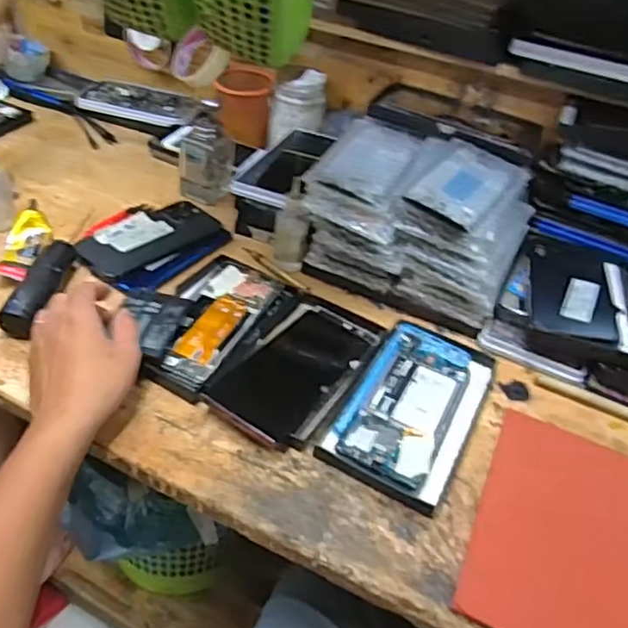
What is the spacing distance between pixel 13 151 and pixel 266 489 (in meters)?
0.587

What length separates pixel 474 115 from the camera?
2.511ft

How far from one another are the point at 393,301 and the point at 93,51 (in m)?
0.666

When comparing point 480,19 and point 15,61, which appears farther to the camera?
point 15,61

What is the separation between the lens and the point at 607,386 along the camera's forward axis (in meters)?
0.612

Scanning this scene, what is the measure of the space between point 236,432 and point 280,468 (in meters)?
0.046

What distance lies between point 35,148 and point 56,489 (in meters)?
0.550

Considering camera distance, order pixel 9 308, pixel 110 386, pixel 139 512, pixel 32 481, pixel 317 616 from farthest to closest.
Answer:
pixel 139 512 > pixel 317 616 > pixel 9 308 > pixel 110 386 > pixel 32 481

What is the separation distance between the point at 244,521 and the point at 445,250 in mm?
305

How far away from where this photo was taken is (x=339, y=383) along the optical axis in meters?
0.562

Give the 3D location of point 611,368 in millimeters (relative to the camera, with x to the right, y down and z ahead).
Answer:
(269, 48, 606)

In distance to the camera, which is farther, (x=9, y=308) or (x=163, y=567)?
(x=163, y=567)

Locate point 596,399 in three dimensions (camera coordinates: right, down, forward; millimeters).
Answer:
(253, 75, 601)

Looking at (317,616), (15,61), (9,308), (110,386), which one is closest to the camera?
(110,386)

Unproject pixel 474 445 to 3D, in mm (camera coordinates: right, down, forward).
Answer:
(131, 108, 549)

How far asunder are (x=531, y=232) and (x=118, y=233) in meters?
0.455

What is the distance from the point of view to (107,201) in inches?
29.24

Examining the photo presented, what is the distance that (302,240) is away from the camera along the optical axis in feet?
2.186

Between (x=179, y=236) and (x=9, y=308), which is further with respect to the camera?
(x=179, y=236)

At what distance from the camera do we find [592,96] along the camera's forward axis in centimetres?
66.1

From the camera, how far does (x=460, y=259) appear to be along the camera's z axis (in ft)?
1.996

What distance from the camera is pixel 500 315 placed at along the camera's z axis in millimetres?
648

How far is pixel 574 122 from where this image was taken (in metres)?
0.680
